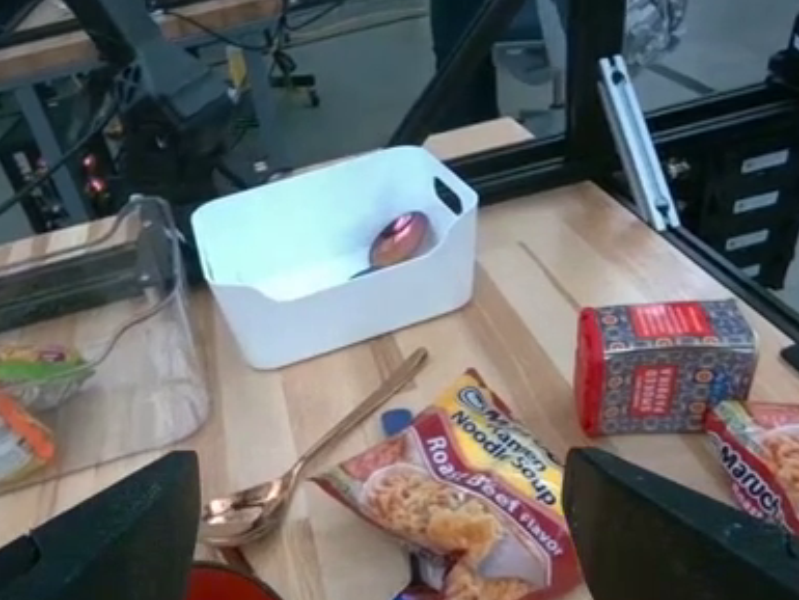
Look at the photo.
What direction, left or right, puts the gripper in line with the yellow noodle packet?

Right.

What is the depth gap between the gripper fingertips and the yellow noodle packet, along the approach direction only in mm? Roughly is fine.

173 mm.

